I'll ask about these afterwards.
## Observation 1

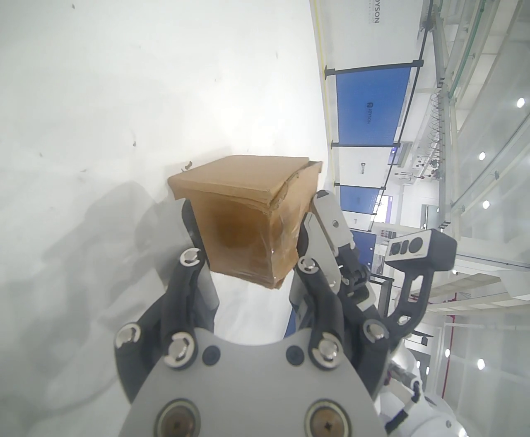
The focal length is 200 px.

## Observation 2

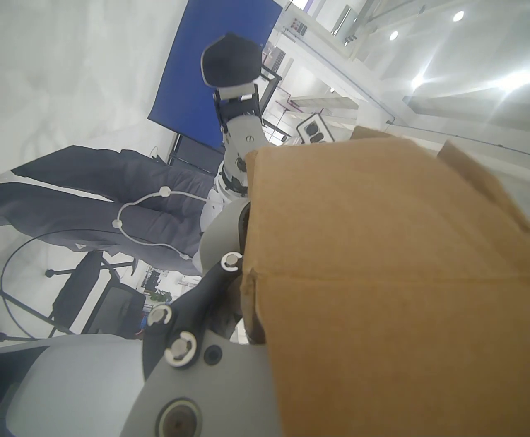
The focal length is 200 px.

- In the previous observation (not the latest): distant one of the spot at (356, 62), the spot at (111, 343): the spot at (356, 62)
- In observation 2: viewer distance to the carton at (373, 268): 0.06 m
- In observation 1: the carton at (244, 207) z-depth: 0.11 m
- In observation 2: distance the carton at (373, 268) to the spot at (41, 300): 2.18 m
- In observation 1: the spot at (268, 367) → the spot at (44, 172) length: 0.12 m
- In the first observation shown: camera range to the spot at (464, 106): 3.83 m
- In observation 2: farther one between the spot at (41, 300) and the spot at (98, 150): the spot at (41, 300)
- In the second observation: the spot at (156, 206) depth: 0.76 m
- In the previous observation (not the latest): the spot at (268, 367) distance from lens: 0.06 m
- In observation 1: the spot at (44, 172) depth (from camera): 0.08 m
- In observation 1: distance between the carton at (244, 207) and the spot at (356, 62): 3.30 m
